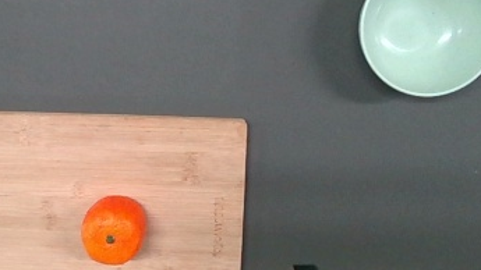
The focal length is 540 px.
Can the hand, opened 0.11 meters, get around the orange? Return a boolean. True
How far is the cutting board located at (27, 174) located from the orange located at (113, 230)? About 0.125 meters.
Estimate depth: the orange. About 0.538 meters.
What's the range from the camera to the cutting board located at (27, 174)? About 0.594 meters.
